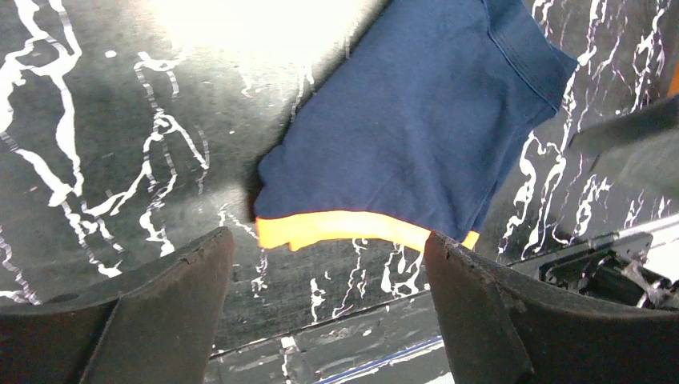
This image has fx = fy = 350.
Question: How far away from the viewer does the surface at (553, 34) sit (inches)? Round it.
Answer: 11

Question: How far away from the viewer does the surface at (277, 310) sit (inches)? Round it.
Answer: 10

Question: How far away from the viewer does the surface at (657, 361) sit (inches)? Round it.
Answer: 2

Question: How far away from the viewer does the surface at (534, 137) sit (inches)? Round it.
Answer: 12

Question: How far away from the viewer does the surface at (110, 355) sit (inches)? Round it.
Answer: 3

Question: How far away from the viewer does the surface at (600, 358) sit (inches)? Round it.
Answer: 2

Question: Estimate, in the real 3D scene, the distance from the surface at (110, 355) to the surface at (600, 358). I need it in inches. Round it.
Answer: 3

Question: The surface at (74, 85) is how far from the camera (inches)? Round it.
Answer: 7

